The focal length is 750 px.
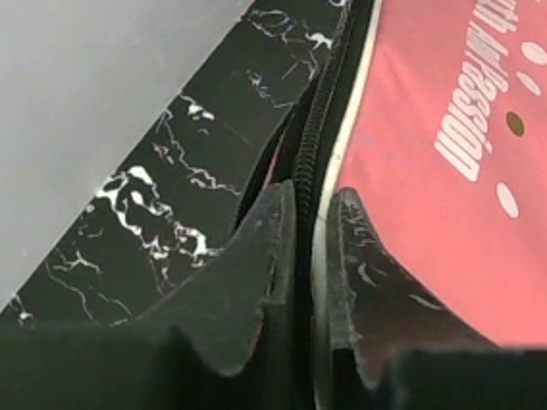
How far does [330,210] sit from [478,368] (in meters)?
0.100

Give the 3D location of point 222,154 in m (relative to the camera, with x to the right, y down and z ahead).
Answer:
(-0.036, -0.037, 0.546)

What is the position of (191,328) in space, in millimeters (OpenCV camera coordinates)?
(-9, 13, 84)

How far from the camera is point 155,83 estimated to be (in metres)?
0.564

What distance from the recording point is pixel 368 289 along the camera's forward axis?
98 millimetres

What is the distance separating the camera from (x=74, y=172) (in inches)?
22.05

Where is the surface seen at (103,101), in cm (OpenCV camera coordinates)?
(-12.1, -7.5, 54.1)

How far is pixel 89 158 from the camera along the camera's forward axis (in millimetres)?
563

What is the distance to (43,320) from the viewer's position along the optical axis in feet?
1.853

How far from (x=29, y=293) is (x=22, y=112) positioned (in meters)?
0.149

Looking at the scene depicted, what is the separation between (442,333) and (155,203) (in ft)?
1.602

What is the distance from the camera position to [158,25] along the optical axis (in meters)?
0.537

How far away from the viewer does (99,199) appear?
1.914 ft

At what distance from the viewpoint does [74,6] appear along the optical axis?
0.482 m

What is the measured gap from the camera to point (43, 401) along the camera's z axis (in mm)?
40
